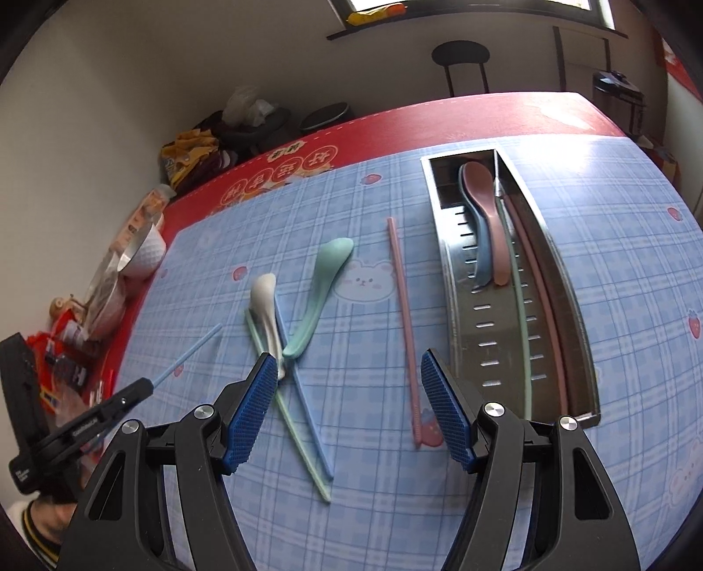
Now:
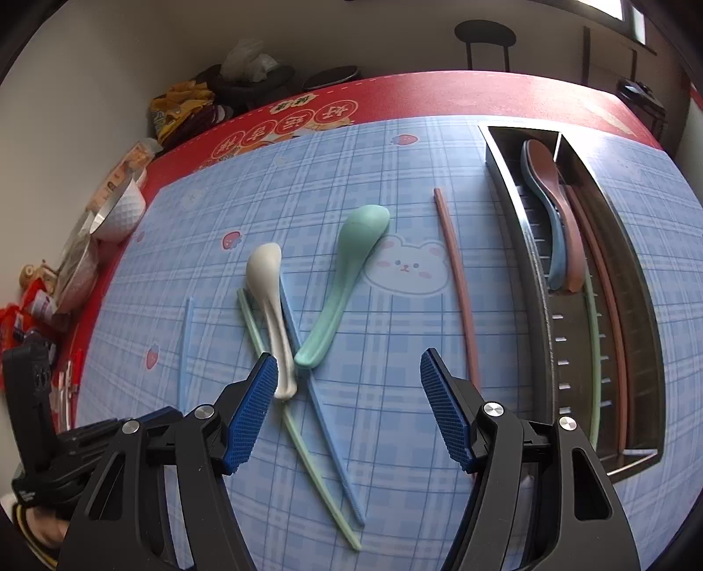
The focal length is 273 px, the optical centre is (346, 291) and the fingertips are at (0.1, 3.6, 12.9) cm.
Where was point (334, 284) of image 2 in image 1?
[311, 299]
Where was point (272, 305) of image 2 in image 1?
[269, 318]
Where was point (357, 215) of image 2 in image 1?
[328, 246]
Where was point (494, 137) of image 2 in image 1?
[434, 167]
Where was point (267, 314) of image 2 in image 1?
[265, 325]
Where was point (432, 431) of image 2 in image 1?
[380, 401]
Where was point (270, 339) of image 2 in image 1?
[267, 343]
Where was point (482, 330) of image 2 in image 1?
[417, 323]
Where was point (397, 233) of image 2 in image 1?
[359, 257]
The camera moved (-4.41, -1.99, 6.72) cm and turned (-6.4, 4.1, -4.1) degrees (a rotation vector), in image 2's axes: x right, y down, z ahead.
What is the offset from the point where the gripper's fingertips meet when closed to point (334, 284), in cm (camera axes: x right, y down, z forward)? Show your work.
In image 1: (311, 299)
Lens distortion: small
With the camera's turn undone = (311, 299) rotated by (6.4, -4.1, 4.1) degrees = (291, 265)
Shift in x = 291 - 334 = -43 px
Pixels from centre = 291 - 346 = -55 px
Depth = (focal length * move right - pixels from centre * move ahead) / shift = (273 * (-4.41) - (-55) * 6.72) / (-43) = (-1203.93 - (-369.6)) / (-43) = -834.33 / (-43) = 19.4 cm
Right of the camera = (x - centre x) * depth / focal length = (334 - 346) * 19.4 / 273 = -0.9 cm
Down from the camera = (y - centre y) * depth / focal length = (284 - 291) * 19.4 / 273 = -0.5 cm
From the fingertips = (right, down, depth) - fingertips = (-0.9, -0.5, 19.4) - (0.1, 3.6, 12.9) = (-1.0, -4.1, 6.5) cm
Between the fingers? no
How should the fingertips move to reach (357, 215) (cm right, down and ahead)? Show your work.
In image 1: (328, 246)
Lens distortion: small
With the camera's turn undone = (328, 246) rotated by (6.4, -4.1, 4.1) degrees = (312, 212)
Shift in x = 312 - 357 = -45 px
Pixels from centre = 312 - 346 = -34 px
Depth = (focal length * move right - pixels from centre * move ahead) / shift = (273 * (-4.41) - (-34) * 6.72) / (-45) = (-1203.93 - (-228.48)) / (-45) = -975.45 / (-45) = 21.7 cm
Right of the camera ~ 0.9 cm
Down from the camera ~ -6.3 cm
From the fingertips = (right, down, depth) - fingertips = (0.9, -6.3, 21.7) - (0.1, 3.6, 12.9) = (0.8, -9.9, 8.8) cm
Between the fingers? no
